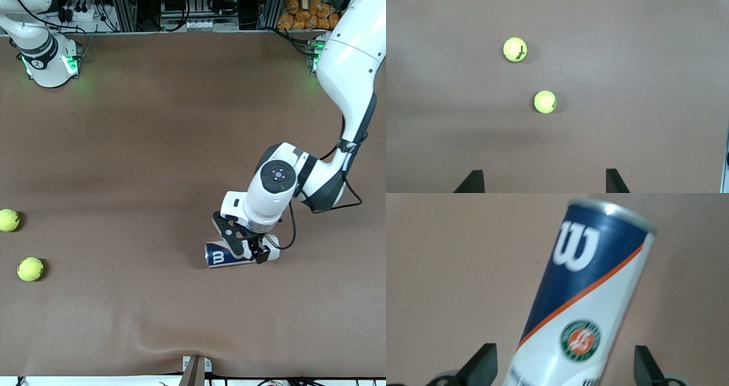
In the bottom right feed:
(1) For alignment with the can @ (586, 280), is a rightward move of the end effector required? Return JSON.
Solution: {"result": true}
